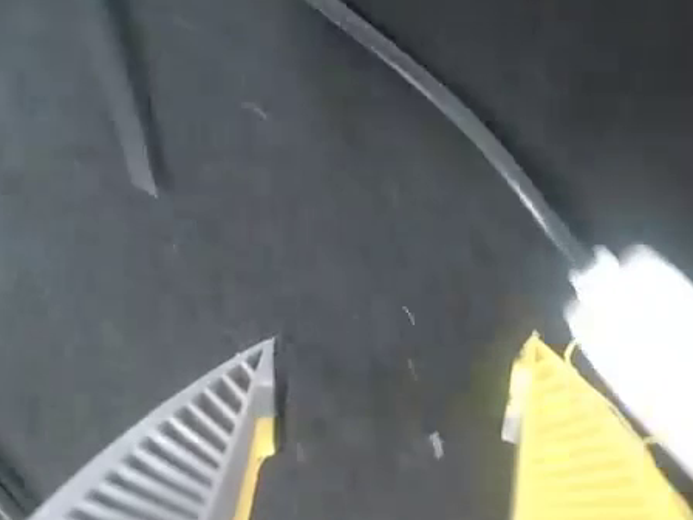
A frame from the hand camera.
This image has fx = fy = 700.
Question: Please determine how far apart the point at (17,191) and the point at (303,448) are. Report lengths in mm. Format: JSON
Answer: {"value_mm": 100}

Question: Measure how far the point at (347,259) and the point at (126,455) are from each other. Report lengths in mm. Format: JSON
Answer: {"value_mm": 91}

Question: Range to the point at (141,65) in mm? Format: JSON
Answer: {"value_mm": 162}

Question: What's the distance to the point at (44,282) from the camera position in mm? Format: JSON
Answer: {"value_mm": 182}

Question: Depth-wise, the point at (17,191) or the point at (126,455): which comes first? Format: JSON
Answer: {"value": "point at (126,455)"}

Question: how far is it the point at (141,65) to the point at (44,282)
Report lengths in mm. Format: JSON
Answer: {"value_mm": 62}

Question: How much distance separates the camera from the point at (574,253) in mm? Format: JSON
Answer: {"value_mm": 176}

